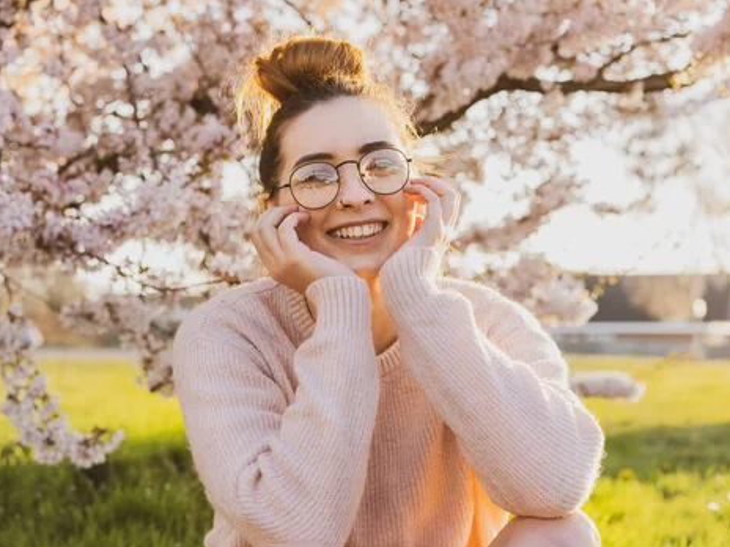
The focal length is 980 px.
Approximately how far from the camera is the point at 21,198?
325 centimetres

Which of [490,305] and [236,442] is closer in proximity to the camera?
[236,442]

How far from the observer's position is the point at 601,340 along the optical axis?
138ft

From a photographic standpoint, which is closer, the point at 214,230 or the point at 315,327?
the point at 315,327

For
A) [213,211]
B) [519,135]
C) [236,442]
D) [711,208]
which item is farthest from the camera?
[711,208]

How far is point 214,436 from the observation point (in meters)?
2.00

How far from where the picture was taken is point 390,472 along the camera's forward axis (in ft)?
7.46

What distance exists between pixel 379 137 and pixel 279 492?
0.88m

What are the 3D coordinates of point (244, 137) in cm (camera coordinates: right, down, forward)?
(-42, -47, 342)

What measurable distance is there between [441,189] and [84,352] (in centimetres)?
2328

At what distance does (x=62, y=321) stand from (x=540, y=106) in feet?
7.52

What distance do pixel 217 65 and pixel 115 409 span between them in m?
4.21

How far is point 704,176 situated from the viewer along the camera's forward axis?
698 centimetres

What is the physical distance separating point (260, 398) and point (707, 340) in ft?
148

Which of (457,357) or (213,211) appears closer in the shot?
(457,357)

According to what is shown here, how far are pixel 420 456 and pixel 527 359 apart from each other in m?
0.34

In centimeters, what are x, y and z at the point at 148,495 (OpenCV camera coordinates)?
(-98, 101, 443)

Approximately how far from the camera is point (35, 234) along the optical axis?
346 centimetres

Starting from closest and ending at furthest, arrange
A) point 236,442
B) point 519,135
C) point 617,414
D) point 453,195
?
point 236,442 < point 453,195 < point 519,135 < point 617,414

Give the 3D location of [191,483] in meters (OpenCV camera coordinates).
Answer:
(-0.85, 1.02, 4.77)

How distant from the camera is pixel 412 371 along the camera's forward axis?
2090 millimetres

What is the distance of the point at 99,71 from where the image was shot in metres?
4.27

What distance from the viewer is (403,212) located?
240 centimetres
